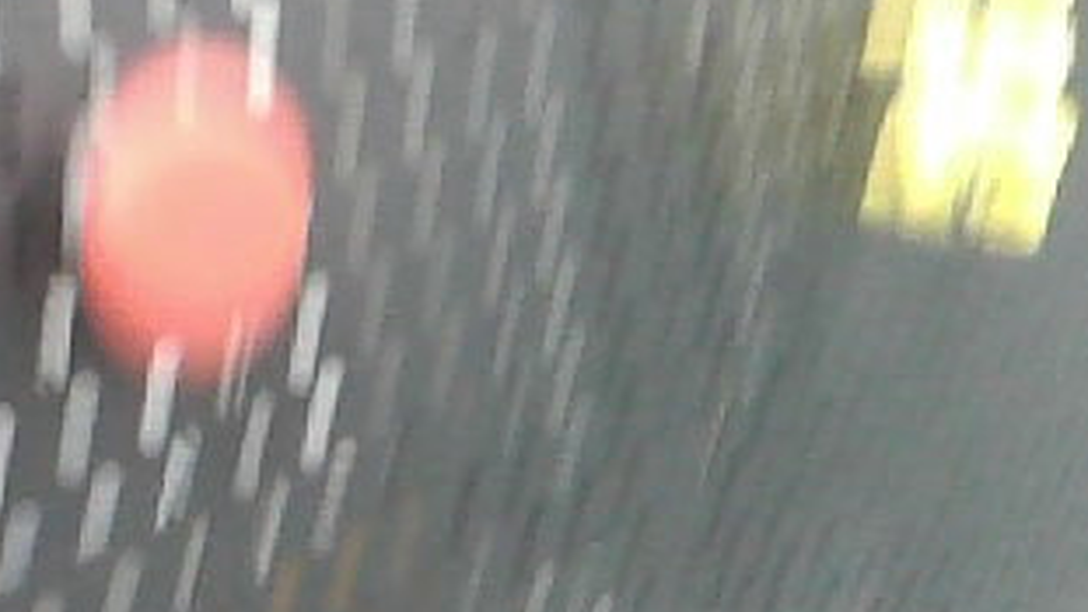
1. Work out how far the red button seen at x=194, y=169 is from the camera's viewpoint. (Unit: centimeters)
23.8 centimetres
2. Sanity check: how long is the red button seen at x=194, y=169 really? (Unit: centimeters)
5.4 centimetres
